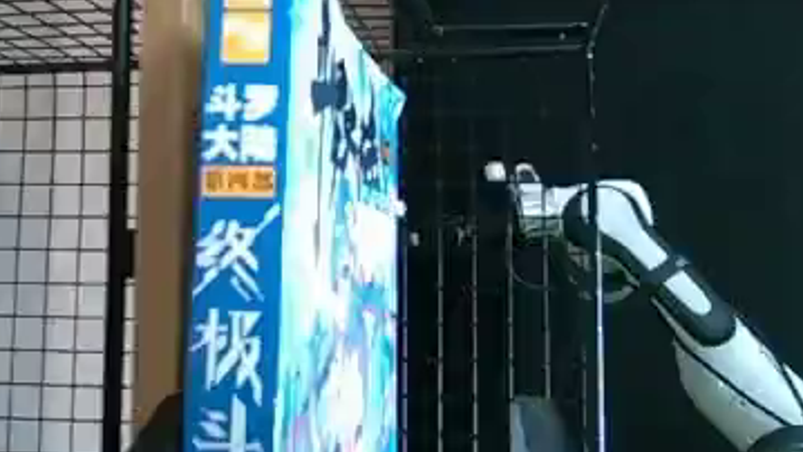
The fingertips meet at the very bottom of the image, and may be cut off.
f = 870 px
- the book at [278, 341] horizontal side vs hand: Left.
